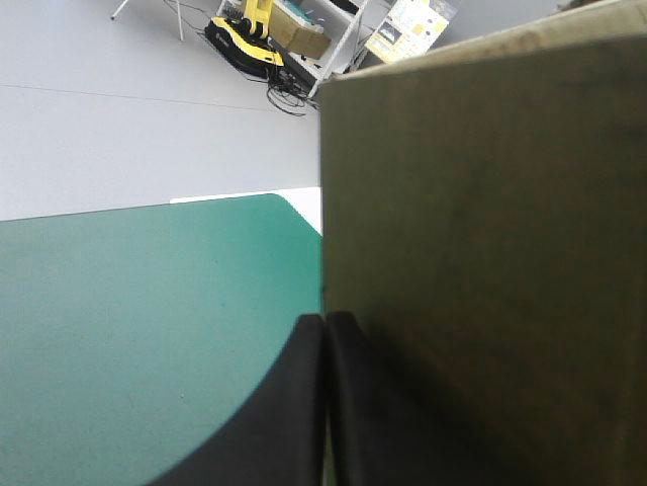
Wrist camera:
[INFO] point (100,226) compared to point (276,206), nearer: Point (100,226).
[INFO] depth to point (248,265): 785 mm.
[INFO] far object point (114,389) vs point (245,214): Point (245,214).
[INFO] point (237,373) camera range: 613 mm.
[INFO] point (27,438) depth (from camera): 434 mm.
